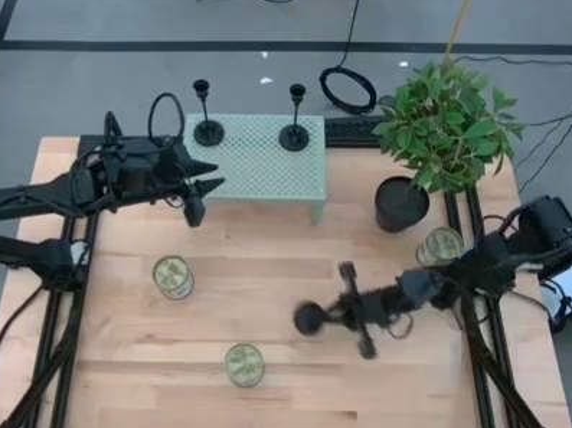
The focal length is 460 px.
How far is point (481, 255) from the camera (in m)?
0.731
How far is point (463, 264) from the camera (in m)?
0.775
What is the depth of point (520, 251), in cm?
76.5
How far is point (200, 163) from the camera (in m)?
0.873
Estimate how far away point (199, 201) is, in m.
0.799
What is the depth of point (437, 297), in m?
0.826
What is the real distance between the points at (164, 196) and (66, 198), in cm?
16.3
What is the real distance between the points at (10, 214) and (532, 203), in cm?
80.1
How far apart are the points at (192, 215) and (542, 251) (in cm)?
55.6
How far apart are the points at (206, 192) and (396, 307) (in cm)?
41.1
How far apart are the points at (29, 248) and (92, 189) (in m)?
0.232
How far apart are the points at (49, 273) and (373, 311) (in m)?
0.624
